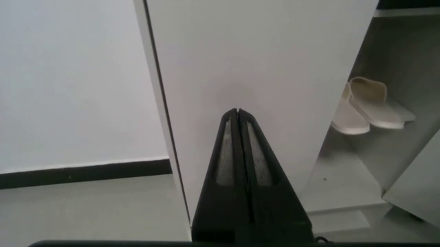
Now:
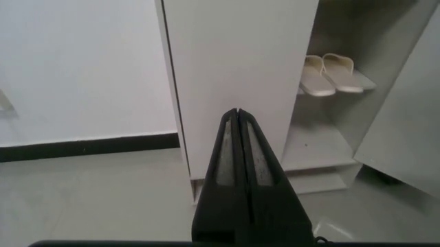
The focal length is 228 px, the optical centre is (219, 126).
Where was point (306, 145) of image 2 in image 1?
[325, 179]
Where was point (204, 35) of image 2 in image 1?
[206, 71]
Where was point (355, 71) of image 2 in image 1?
[389, 98]
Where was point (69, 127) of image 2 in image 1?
[51, 153]
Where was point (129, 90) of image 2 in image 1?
[118, 114]
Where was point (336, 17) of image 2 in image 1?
hidden
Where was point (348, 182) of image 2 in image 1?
[373, 222]
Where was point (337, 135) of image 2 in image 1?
[361, 167]
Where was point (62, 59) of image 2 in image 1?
[37, 80]
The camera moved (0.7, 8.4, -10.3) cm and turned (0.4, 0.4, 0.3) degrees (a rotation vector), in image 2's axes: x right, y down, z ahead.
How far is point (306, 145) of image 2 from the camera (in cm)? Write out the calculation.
Match in image 1: (325, 179)
Lens distortion: small
Without the rotation = (325, 179) rotated by (-0.4, -0.4, -0.3) degrees = (324, 180)
Parallax in y = 180 - 145 = 35 px
Pixels from centre = 180 - 126 = 54 px
Depth = (focal length * move down - pixels from centre * move ahead) / parallax = (228 * 8.4 - 54 * (-10.3)) / 35 = (1915.2 - (-556.2)) / 35 = 2471.4 / 35 = 70.6 cm
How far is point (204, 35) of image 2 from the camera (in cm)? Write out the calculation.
Match in image 1: (206, 71)
Lens distortion: small
Without the rotation = (206, 71) rotated by (-0.4, -0.4, -0.3) degrees = (204, 73)
Parallax in y = 73 - 35 = 38 px
Pixels from centre = 73 - 126 = -53 px
Depth = (focal length * move down - pixels from centre * move ahead) / parallax = (228 * 8.4 - (-53) * (-10.3)) / 38 = (1915.2 - 545.9) / 38 = 1369.3 / 38 = 36.0 cm
